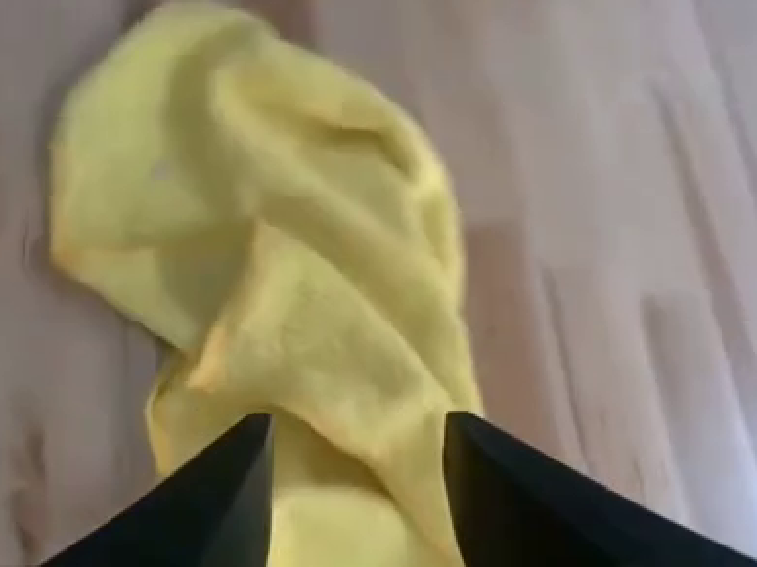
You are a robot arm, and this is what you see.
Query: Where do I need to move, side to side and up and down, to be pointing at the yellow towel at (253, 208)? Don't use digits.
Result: Three centimetres left / one centimetre up
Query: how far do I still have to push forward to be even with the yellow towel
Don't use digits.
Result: Eighteen centimetres
